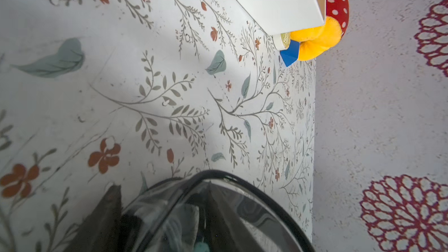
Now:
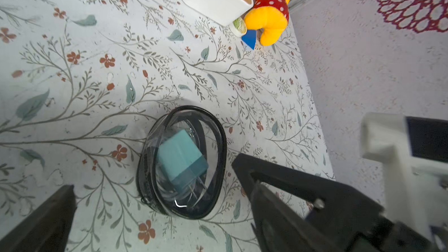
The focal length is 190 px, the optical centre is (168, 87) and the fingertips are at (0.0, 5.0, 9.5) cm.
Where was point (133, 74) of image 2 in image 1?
[151, 165]
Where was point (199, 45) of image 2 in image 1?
[241, 73]
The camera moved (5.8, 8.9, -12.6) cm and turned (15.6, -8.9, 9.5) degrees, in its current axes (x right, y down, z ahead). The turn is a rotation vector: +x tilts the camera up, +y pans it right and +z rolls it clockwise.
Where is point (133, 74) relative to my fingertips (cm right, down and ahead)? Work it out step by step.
Same point in image 1: (151, 165)
Lens distortion: small
Without the rotation = (151, 165) rotated by (-15.6, 8.9, -9.5) degrees = (201, 235)
Shift in y = 235 - 74 = 161 px
Pixels from centre = 235 - 87 = 148 px
Depth = (focal length * move down - pixels from centre * move ahead) / shift = (190 * 8.9 - 148 * (-12.6)) / 161 = (1691 - (-1864.8)) / 161 = 3555.8 / 161 = 22.1 cm
Right of the camera = (x - centre x) * depth / focal length = (133 - 168) * 22.1 / 190 = -4.1 cm
Down from the camera = (y - centre y) * depth / focal length = (74 - 87) * 22.1 / 190 = -1.5 cm
Offset = (right, down, depth) - fingertips = (-4.1, -1.5, 22.1) - (0.0, 5.0, 9.5) = (-4.1, -6.5, 12.6) cm
Would closing now pinch that exact spot? no
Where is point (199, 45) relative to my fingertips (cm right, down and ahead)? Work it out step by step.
Same point in image 1: (241, 73)
Lens distortion: small
Without the rotation = (241, 73) rotated by (-15.6, 8.9, -9.5) degrees = (279, 110)
Shift in x = 279 - 199 = 80 px
Pixels from centre = 279 - 168 = 111 px
Depth = (focal length * move right - pixels from centre * move ahead) / shift = (190 * 5.8 - 111 * (-12.6)) / 80 = (1102 - (-1398.6)) / 80 = 2500.6 / 80 = 31.3 cm
Right of the camera ~ 5.2 cm
Down from the camera ~ -6.6 cm
Offset = (right, down, depth) - fingertips = (5.2, -6.6, 31.3) - (0.0, 5.0, 9.5) = (5.2, -11.6, 21.8) cm
Would closing now pinch that exact spot? no
